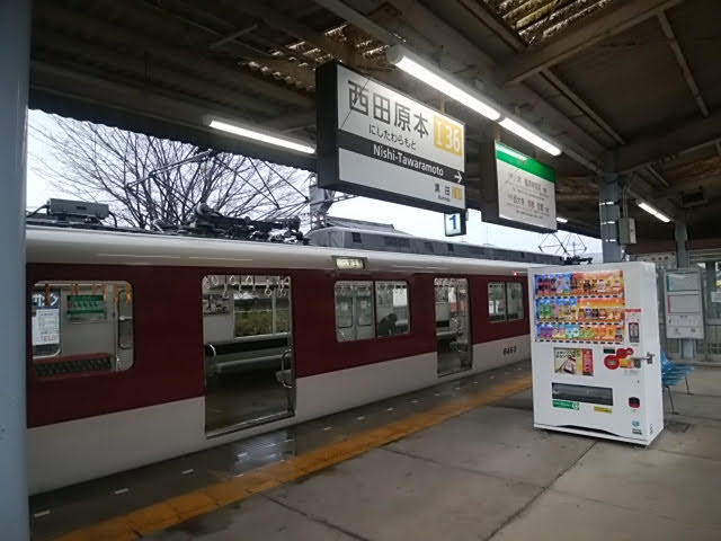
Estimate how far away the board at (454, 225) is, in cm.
660.0
